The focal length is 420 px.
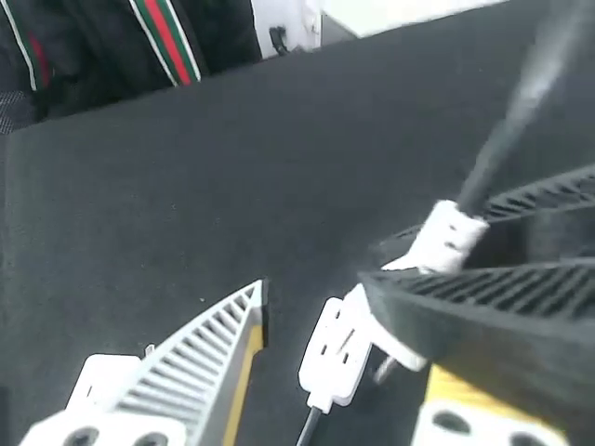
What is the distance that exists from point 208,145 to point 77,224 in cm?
12.7

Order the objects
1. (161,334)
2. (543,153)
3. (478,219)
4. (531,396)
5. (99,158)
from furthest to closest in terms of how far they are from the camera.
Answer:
(99,158) > (543,153) > (161,334) > (478,219) > (531,396)

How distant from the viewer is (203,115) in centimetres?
41.3

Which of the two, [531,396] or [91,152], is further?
[91,152]

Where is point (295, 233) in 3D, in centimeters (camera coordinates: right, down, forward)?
(0.5, 1.1, 30.3)

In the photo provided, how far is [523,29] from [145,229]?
47.0 centimetres

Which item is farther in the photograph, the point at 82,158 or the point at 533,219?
the point at 82,158

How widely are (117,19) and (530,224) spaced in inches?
18.14

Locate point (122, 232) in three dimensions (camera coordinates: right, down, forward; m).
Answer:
(-0.123, 0.011, 0.316)

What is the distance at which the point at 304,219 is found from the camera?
1.024 ft

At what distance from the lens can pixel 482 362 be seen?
7.5 cm

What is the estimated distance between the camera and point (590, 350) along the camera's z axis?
58 mm

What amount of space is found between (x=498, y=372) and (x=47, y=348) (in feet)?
0.86

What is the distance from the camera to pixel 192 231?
1.022 ft

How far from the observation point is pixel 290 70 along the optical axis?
45.9 centimetres

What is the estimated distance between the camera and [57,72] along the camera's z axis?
1.508 feet

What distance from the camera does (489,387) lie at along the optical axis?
0.245 ft
